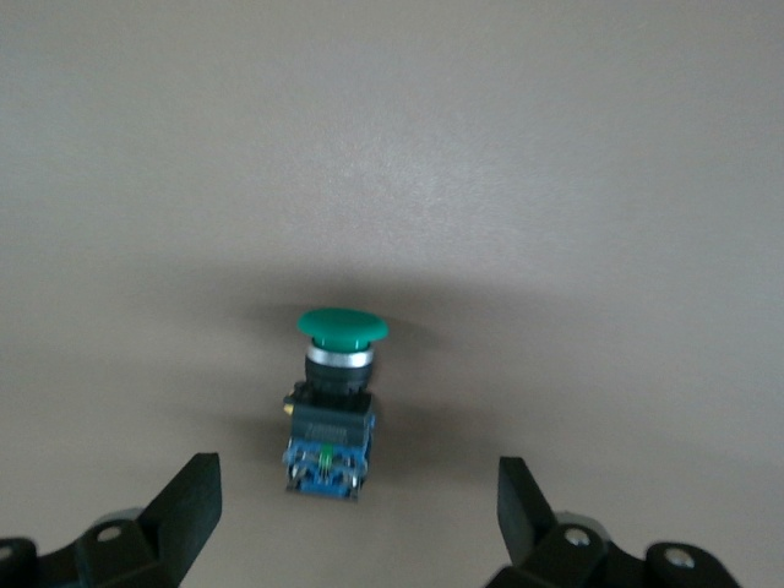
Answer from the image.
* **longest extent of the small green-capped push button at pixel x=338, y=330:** 1.5 inches.
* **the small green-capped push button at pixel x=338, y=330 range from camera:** 7.8 inches.
